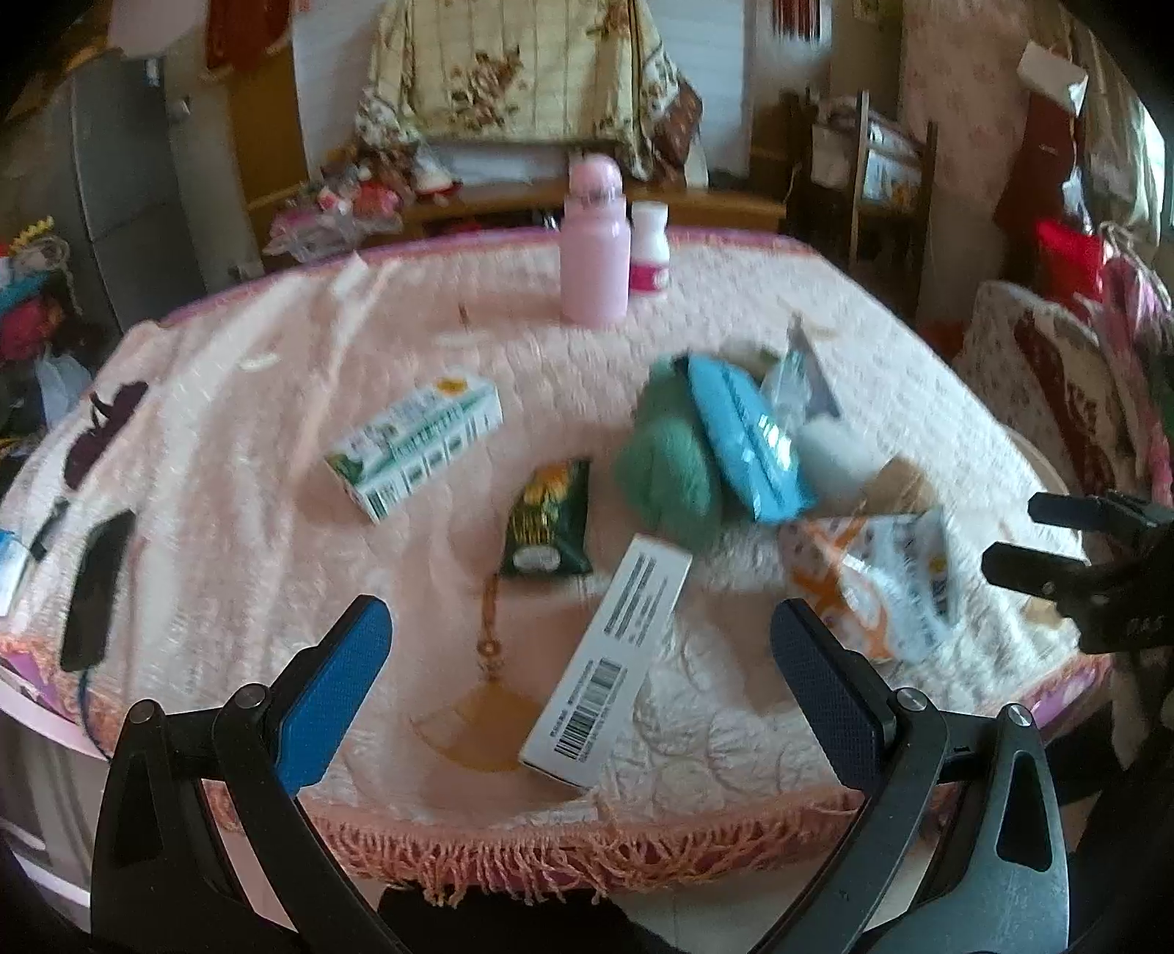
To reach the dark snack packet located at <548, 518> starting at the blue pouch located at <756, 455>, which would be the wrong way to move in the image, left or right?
right
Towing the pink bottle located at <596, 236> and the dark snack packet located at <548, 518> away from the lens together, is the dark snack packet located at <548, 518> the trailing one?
yes
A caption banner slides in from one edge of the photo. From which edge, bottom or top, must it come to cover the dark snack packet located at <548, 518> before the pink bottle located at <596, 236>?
bottom
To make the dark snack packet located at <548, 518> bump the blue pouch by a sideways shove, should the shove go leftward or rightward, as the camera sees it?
rightward
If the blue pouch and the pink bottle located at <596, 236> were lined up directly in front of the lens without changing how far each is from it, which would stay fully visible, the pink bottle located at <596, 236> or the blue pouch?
the blue pouch
